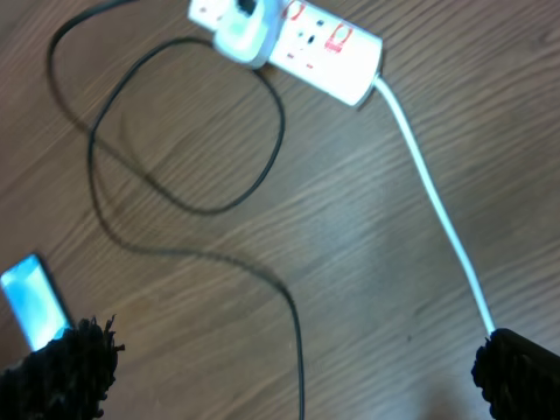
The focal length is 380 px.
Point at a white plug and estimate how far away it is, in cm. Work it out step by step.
Pixel: (250, 27)
Edges: (220, 18), (277, 37)
Apparent size = √((277 - 220)² + (37 - 18)²) = 60 px
Actual size ≈ 5.4 cm
Distance from the camera = focal length × actual size / apparent size = 380 × 5.4 / 60 = 34.2 cm
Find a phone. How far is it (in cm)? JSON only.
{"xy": [26, 284], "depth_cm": 49.4}
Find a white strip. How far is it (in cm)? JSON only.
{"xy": [382, 86], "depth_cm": 35.5}
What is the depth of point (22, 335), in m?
0.514
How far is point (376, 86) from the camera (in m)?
0.360
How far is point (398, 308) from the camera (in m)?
0.381
